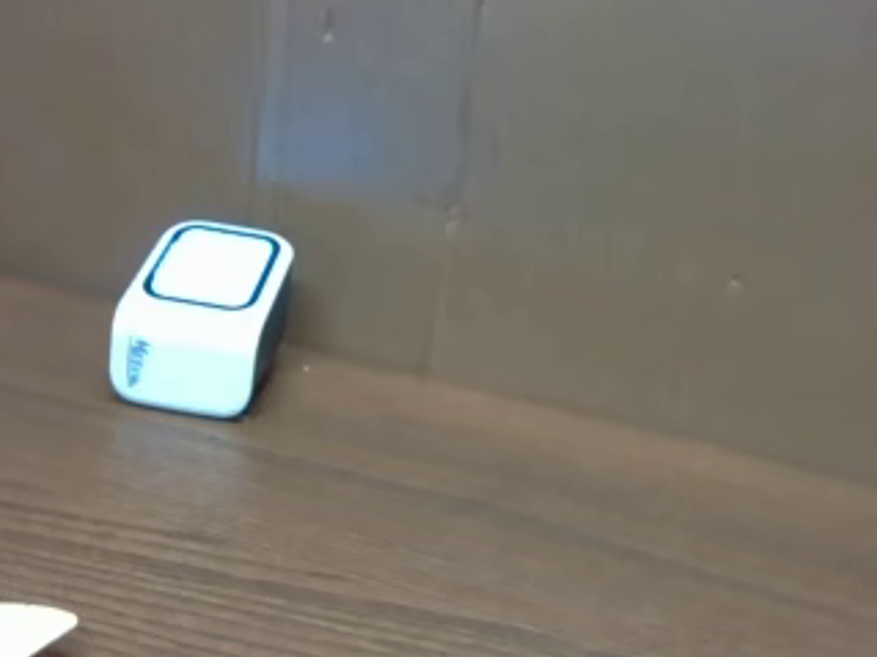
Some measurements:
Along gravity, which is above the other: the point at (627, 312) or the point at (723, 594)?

the point at (627, 312)

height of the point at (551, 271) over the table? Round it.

approximately 9 centimeters

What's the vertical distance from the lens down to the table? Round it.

approximately 26 centimeters

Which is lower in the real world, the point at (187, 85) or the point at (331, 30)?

the point at (187, 85)

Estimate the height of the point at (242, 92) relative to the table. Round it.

approximately 17 centimeters

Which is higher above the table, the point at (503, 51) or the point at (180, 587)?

the point at (503, 51)

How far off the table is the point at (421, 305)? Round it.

approximately 5 centimeters

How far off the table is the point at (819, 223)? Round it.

approximately 16 centimeters

